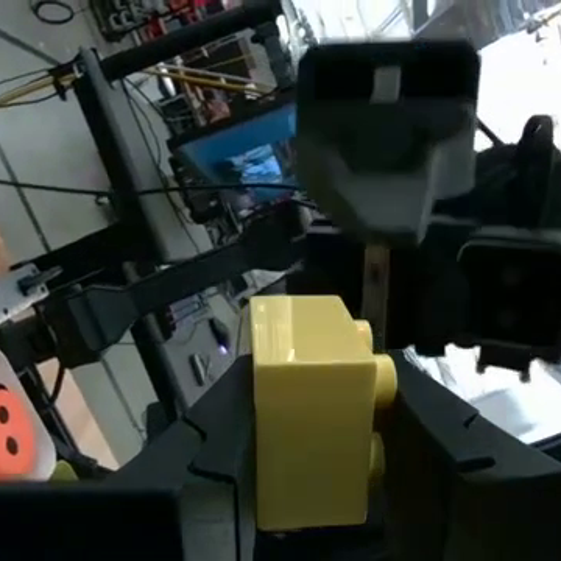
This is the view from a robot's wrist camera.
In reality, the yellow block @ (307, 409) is 1.9 cm wide.
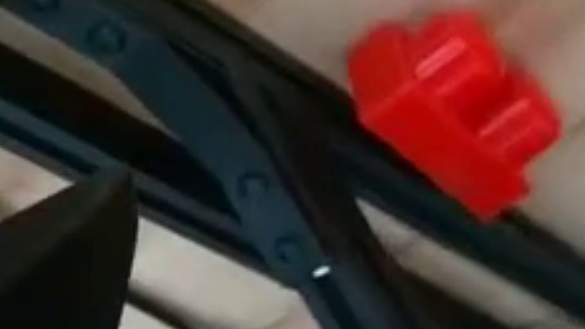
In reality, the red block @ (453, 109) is 4.3 cm wide.
